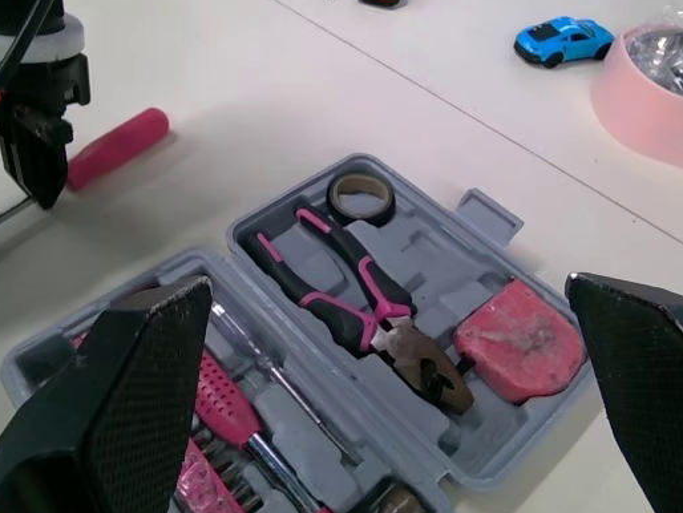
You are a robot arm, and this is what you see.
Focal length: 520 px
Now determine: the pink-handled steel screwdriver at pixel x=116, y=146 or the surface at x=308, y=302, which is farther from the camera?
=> pink-handled steel screwdriver at pixel x=116, y=146
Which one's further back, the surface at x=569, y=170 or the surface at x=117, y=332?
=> surface at x=569, y=170
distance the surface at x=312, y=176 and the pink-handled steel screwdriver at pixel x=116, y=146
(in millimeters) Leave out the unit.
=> 138
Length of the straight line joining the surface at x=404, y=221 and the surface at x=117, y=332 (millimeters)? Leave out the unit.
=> 271
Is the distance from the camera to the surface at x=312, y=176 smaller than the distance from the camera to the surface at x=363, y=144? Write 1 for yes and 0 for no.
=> 1
